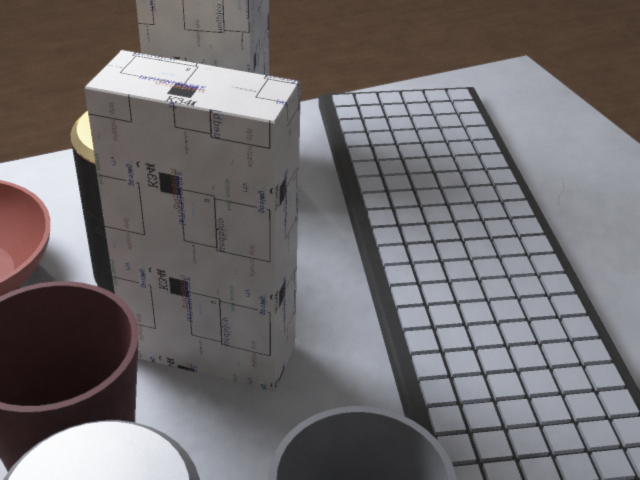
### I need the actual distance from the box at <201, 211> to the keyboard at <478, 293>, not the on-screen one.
195 mm

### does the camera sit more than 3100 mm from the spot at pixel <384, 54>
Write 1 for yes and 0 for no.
0

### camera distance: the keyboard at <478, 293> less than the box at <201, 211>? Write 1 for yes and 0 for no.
0

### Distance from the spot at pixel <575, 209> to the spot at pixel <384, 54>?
1642 mm

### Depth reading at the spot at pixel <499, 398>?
487 mm

